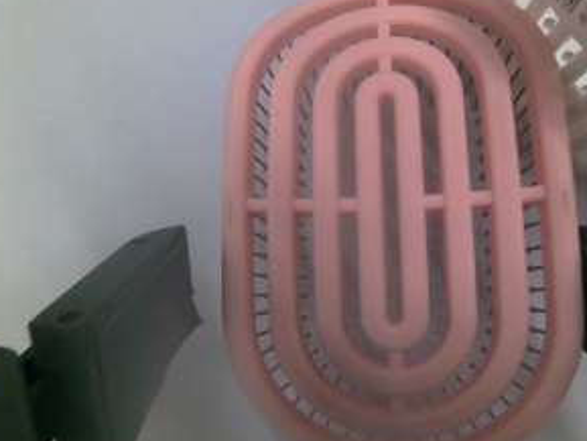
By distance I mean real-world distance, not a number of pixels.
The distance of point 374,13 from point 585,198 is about 8.0 cm.
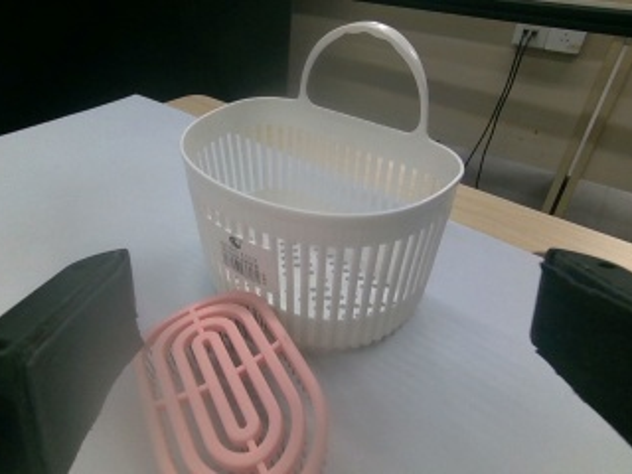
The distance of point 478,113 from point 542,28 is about 28.9 cm.
